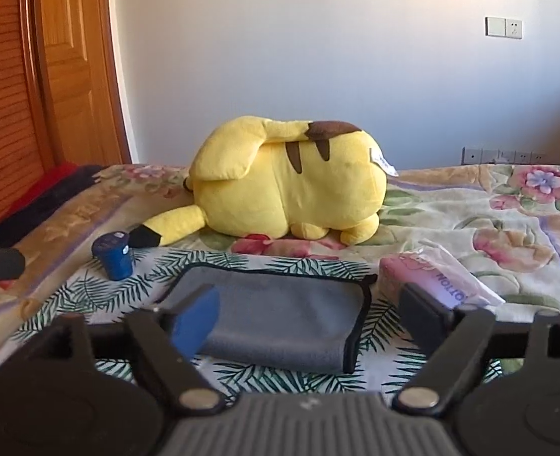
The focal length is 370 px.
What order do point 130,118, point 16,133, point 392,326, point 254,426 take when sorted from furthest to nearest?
1. point 130,118
2. point 16,133
3. point 392,326
4. point 254,426

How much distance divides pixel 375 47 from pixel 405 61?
0.138 metres

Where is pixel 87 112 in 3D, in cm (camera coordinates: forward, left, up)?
(159.7, 95.8, 54.2)

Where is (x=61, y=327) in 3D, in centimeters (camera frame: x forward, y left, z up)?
(8.1, 5.6, -2.6)

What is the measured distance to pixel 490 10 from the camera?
1.158 metres

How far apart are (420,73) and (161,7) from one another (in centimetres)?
127.5

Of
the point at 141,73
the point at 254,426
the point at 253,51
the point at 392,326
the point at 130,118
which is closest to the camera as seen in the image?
the point at 254,426

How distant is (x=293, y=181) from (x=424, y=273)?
0.311 meters

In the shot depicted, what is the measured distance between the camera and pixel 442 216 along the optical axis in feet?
2.355

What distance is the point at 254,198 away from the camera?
67.6 centimetres

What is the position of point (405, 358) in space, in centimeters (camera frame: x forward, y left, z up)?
(40.0, -14.3, -15.4)

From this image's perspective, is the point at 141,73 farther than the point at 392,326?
Yes

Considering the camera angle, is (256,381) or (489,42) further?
(489,42)

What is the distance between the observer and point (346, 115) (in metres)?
1.576

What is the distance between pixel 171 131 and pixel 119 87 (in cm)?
39.4

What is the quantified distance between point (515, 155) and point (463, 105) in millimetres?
344

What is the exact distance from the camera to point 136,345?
7.8 cm

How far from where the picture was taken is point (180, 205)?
87.4cm

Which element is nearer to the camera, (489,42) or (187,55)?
(489,42)

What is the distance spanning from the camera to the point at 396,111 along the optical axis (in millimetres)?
1498

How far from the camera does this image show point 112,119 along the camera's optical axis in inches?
69.86

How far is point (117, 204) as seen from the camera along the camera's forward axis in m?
0.857

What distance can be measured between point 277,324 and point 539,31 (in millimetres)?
1570
